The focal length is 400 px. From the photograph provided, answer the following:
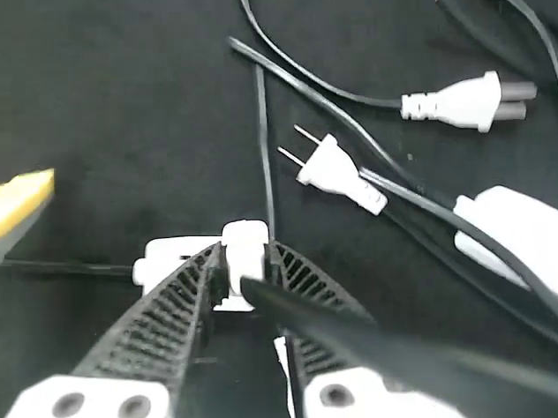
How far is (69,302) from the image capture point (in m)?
0.192

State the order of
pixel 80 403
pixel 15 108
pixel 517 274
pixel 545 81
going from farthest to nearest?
pixel 15 108, pixel 545 81, pixel 517 274, pixel 80 403

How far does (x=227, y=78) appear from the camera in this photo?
0.205m

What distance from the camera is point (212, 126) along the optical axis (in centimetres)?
20.1

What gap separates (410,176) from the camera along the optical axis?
7.23 inches

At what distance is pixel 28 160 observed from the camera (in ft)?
0.684

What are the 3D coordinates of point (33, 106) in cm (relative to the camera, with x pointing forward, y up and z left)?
(21.5, 5.5, 13.2)

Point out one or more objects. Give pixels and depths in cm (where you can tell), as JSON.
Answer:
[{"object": "held plug", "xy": [245, 244]}, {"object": "loose plug", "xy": [336, 171], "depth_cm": 17.8}]

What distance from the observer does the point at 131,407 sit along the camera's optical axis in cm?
7.3

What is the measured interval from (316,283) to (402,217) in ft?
0.276

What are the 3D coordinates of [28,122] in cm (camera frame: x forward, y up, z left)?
(21.3, 4.7, 13.4)

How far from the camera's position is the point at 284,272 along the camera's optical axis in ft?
0.396

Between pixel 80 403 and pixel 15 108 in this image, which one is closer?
pixel 80 403

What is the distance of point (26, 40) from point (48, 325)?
15.8 centimetres

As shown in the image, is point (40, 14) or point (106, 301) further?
point (40, 14)

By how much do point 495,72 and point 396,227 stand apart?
0.078 metres

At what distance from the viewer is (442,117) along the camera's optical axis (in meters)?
0.182

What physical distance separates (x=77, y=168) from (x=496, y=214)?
0.645 feet
